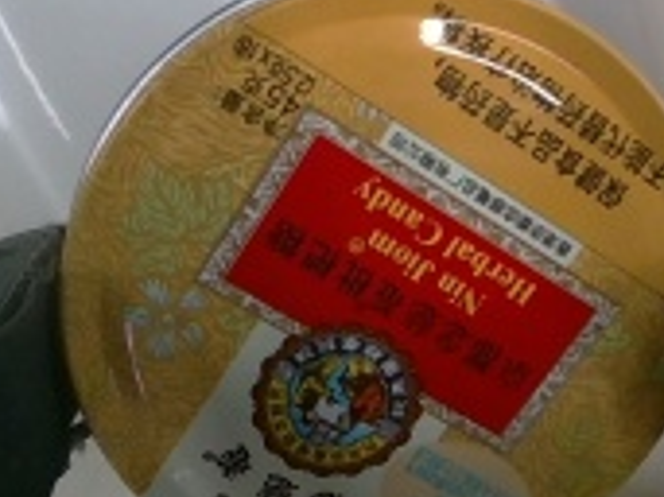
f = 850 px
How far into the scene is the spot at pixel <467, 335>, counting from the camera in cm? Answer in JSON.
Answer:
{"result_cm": 8.0}
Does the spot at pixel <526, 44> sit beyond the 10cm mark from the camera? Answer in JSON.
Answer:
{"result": false}
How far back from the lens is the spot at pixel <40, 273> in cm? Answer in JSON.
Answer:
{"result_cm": 8.1}
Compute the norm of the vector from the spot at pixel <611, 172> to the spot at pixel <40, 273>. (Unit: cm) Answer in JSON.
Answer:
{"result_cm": 5.4}
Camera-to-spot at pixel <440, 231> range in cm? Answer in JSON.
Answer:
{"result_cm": 7.6}
